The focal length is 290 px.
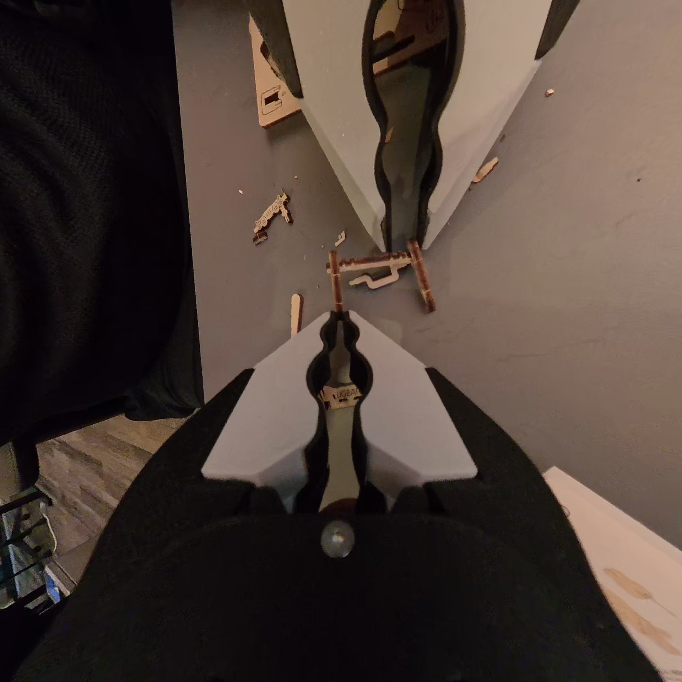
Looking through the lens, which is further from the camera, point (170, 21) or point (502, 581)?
point (170, 21)

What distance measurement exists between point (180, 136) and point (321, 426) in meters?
0.309

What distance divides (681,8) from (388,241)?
0.370ft

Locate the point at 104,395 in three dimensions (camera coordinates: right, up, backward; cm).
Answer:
(-23.0, -5.3, -27.9)

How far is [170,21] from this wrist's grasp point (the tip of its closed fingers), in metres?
0.295

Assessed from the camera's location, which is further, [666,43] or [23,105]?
[23,105]

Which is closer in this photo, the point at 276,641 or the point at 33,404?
the point at 276,641

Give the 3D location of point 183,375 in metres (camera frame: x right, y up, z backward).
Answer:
(-0.164, -0.036, -0.298)

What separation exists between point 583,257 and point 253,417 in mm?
134

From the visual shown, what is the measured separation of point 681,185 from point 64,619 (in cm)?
19.0

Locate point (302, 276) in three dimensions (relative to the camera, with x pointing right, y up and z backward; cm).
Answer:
(-2.4, 4.0, -17.7)

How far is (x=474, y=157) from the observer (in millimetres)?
93

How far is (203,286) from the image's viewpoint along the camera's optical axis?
0.733ft

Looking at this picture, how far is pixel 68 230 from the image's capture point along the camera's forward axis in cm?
18.9

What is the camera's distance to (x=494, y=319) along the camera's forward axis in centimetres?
12.9

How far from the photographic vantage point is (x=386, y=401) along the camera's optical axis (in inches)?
3.25

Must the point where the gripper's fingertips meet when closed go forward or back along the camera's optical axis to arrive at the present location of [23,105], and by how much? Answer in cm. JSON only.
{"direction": "forward", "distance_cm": 2.0}

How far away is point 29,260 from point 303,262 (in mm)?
172

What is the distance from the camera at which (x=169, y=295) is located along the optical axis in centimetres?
27.0

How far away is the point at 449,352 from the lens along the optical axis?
0.459 ft

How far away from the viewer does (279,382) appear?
3.50 inches

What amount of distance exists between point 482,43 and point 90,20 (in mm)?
348

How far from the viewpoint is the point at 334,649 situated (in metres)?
0.038

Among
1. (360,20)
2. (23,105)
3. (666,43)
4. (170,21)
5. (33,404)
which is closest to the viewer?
(360,20)

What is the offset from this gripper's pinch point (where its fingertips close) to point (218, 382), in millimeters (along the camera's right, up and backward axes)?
(-99, -48, -78)

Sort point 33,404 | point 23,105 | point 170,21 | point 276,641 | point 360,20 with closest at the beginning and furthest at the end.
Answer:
point 276,641 → point 360,20 → point 23,105 → point 33,404 → point 170,21

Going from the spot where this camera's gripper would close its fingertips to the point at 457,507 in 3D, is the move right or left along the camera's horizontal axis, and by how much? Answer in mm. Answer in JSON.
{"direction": "right", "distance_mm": 23}
